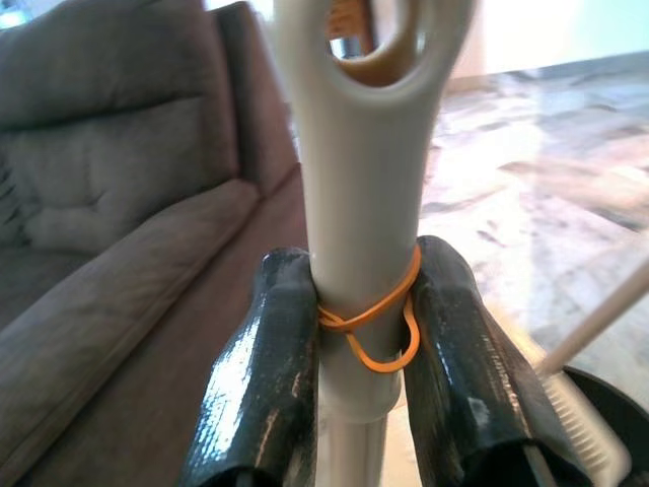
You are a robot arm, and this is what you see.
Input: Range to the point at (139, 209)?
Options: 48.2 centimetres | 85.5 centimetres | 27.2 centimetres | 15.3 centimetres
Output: 85.5 centimetres
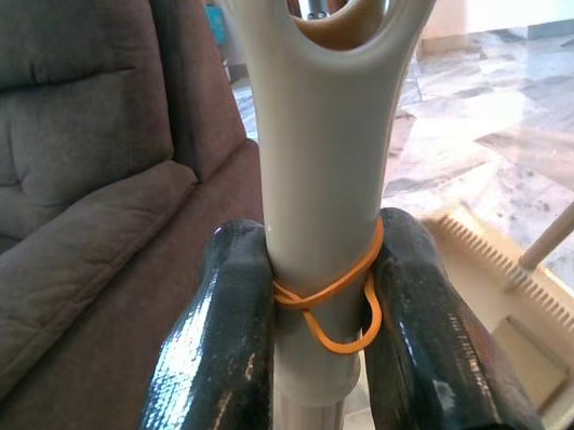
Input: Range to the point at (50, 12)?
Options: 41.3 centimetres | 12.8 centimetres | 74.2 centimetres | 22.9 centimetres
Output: 74.2 centimetres
